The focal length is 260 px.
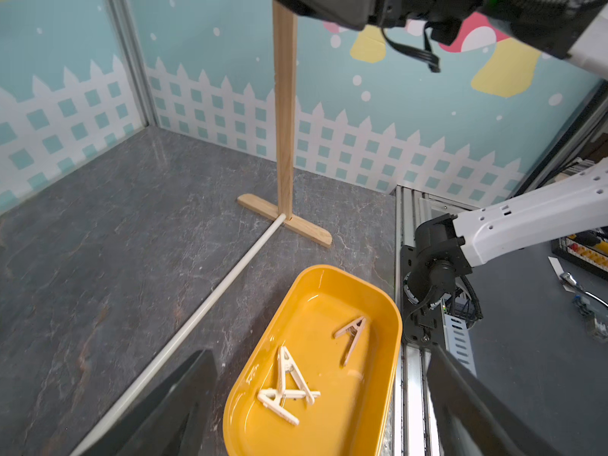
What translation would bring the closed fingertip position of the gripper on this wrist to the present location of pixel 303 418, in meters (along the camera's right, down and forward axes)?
(-0.006, 0.172, 0.223)

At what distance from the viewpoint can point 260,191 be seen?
600 mm

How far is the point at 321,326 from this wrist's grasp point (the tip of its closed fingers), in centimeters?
31.7

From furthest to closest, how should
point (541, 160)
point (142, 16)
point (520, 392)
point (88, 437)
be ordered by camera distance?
1. point (142, 16)
2. point (541, 160)
3. point (520, 392)
4. point (88, 437)

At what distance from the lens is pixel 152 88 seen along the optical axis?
714mm

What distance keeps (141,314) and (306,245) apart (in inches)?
11.15

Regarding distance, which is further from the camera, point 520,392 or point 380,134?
point 380,134

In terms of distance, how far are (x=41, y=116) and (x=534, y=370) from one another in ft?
3.228

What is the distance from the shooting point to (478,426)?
66 millimetres

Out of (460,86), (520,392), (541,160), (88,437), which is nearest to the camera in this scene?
(88,437)

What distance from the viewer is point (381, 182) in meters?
0.690

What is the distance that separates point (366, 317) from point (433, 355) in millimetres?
335

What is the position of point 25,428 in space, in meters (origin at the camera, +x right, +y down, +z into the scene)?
(-0.295, 0.199, 0.297)

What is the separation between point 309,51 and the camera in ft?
1.767

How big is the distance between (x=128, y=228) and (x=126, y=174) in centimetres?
16.2

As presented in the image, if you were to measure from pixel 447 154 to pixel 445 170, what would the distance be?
42mm

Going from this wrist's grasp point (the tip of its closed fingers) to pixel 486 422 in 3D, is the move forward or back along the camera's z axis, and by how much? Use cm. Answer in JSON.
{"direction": "back", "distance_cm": 3.4}

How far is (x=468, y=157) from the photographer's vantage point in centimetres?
57.7

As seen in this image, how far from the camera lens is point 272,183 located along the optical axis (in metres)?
0.625

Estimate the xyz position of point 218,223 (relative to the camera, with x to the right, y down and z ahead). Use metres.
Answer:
(-0.168, -0.009, 0.519)

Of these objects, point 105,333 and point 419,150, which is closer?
point 105,333

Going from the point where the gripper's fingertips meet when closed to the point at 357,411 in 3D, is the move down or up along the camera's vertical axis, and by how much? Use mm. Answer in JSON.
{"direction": "down", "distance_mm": 171}

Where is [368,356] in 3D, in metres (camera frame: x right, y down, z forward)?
(0.097, 0.177, 0.375)

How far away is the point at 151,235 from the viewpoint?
48.2 cm

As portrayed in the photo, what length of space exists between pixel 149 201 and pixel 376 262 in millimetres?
473

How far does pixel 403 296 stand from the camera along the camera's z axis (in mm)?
447

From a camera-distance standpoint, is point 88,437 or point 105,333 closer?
point 88,437
